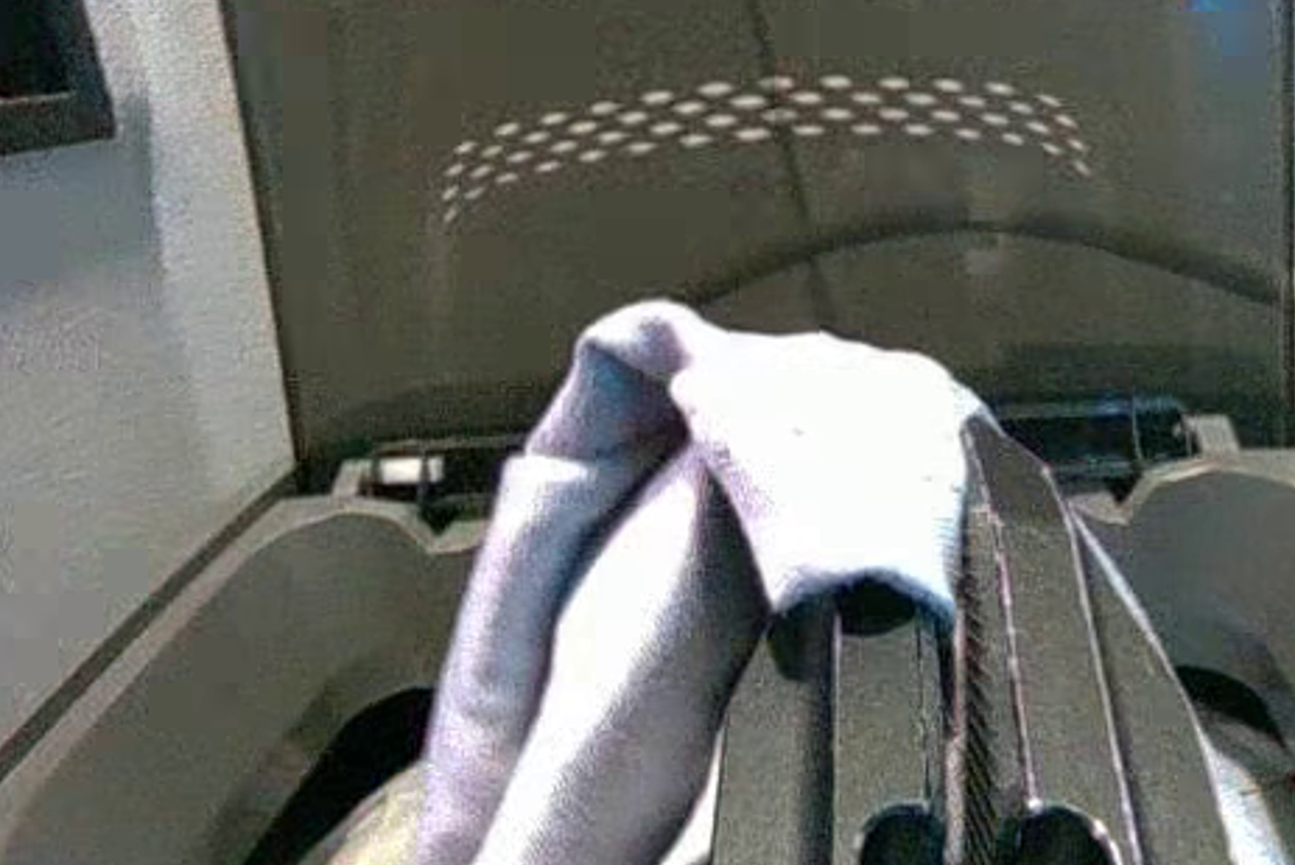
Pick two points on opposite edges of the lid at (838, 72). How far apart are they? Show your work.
Physical size: about 40.7 cm
Edges: (242, 90), (1290, 59)
Size in the image = sqrt((1290 - 242)^2 + (90 - 59)^2) = 1048 px
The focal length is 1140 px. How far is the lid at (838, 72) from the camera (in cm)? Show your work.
Depth = focal length * physical size / size in the image = 1140 * 40.7 / 1048 = 44.3 cm
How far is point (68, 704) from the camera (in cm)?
36.1
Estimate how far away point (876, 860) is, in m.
0.068
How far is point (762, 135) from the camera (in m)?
0.456
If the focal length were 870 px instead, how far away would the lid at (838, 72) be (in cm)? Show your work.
Depth = focal length * physical size / size in the image = 870 * 40.7 / 1048 = 33.8 cm
